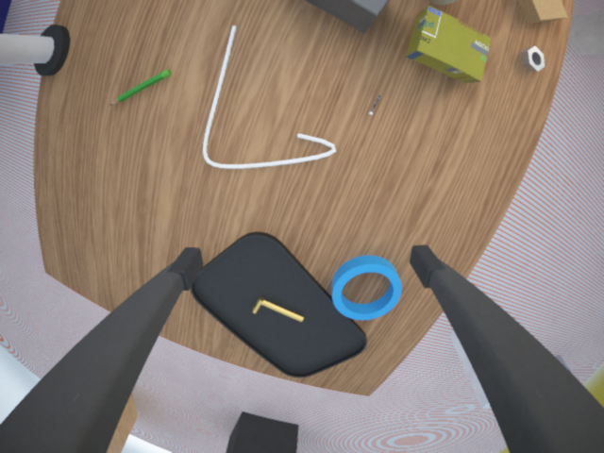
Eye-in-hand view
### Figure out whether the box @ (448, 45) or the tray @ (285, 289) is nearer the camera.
box

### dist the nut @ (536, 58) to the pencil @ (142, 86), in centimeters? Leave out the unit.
54.3

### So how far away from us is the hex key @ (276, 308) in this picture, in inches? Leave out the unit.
16.3

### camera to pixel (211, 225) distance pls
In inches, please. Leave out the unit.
14.7

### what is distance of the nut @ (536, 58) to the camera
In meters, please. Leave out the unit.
0.238

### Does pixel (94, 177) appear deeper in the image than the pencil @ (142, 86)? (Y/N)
Y

